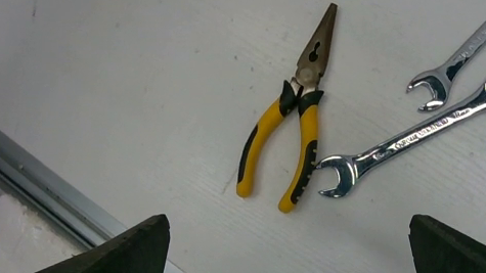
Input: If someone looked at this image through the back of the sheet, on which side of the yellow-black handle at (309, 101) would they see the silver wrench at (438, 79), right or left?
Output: Left.
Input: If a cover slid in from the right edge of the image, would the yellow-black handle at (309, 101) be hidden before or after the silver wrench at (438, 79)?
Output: After.
